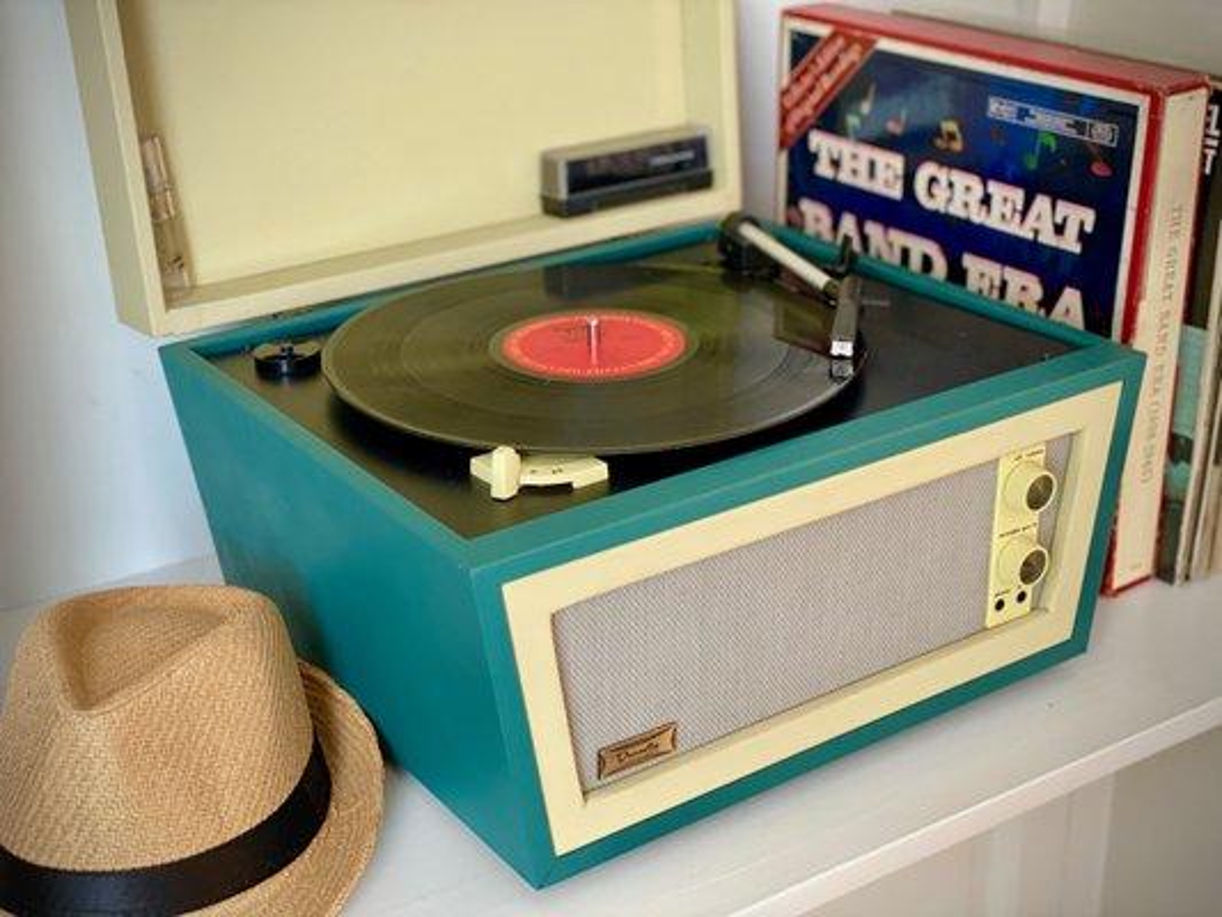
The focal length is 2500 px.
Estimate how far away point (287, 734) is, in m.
1.270
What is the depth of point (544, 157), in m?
1.631
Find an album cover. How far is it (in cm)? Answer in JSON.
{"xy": [1195, 377], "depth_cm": 148.5}
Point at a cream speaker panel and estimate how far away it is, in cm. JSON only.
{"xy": [803, 615], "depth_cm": 131.1}
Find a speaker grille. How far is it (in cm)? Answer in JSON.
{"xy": [782, 617], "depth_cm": 130.2}
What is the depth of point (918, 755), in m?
1.378
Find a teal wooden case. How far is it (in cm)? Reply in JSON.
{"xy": [450, 583], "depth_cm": 119.5}
